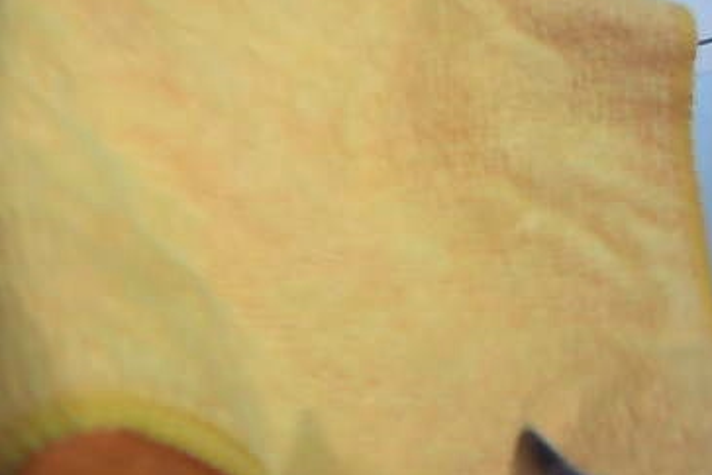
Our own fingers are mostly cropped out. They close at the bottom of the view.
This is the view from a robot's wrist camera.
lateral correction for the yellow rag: right by 2 cm
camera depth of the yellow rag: 19 cm
